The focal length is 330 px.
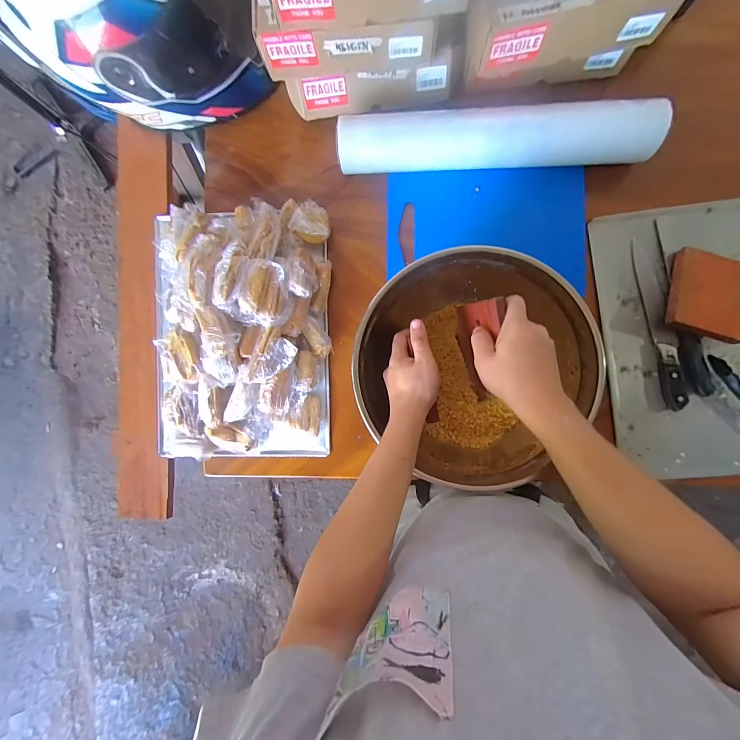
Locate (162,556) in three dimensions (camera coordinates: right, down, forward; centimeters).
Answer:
(-85.1, 76.4, 135.0)

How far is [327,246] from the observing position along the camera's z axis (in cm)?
60.7

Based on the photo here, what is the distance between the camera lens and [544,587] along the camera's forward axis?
0.864 ft

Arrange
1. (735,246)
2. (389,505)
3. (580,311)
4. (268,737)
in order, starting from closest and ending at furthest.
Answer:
1. (268,737)
2. (389,505)
3. (580,311)
4. (735,246)

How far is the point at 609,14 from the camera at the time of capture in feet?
1.520

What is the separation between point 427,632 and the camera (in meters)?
0.244

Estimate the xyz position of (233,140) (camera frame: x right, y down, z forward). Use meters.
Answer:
(-0.257, -0.430, 0.619)

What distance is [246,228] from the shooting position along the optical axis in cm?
58.0

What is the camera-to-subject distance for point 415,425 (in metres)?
0.387

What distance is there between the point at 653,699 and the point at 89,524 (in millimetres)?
1839

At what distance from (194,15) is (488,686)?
82.4 centimetres

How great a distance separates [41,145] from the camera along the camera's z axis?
1.488 metres

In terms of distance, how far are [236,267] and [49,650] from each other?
7.042 feet

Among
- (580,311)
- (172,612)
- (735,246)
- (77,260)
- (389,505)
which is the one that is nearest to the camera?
(389,505)

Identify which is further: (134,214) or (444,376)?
(134,214)

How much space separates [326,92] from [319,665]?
0.783 m

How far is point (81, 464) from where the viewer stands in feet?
4.603

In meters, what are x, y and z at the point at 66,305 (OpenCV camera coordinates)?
(-1.372, -0.293, 1.493)

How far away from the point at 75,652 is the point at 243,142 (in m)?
2.173

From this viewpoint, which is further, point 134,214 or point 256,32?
point 134,214

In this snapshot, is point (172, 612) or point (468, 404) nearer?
point (468, 404)

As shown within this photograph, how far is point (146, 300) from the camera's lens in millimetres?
657

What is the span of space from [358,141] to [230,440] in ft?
1.791
